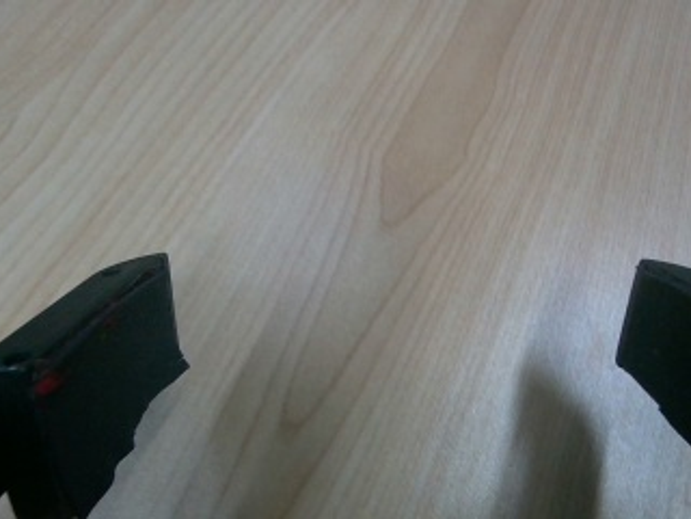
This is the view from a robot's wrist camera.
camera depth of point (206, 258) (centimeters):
12.8
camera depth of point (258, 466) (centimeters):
10.2
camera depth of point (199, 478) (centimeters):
10.2
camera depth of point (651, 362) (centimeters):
7.9
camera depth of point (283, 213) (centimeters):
13.4
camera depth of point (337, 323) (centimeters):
11.7
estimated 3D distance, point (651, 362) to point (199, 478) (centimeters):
9.2
